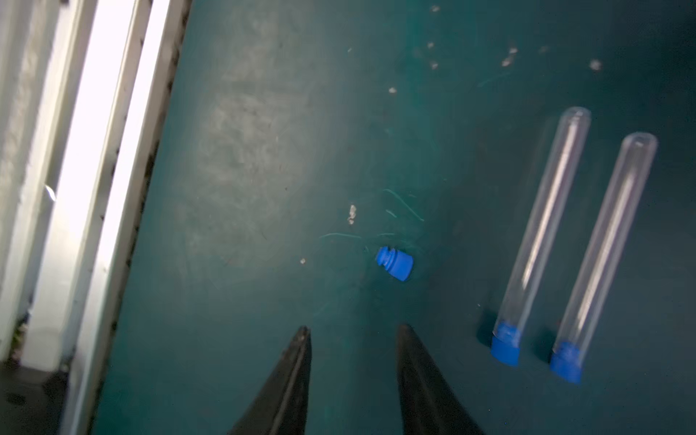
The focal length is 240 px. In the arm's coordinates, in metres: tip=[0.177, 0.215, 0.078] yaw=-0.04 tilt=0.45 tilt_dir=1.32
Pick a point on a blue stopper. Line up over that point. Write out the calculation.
Blue stopper: pixel (397, 261)
Spot straight below the gripper: (339, 284)
Offset right in the picture ≈ 0.038 m
Offset up in the picture ≈ 0.014 m
Picture right, in the arm's axes = (cos(yaw), sin(yaw)) = (cos(-0.04), sin(-0.04)) = (0.999, -0.040)
Picture up, in the arm's axes = (-sin(yaw), cos(yaw)) = (0.040, 0.999)
Move = offset right × picture right + offset up × picture up = 0.038 × (0.999, -0.040) + 0.014 × (0.040, 0.999) = (0.039, 0.012) m
New position = tip + move = (0.177, 0.215) + (0.039, 0.012) = (0.216, 0.227) m
Distance to move = √(0.039² + 0.012²) = 0.041 m
Lined up before moving (within 0.02 m)? 0.041 ≥ 0.02, so no
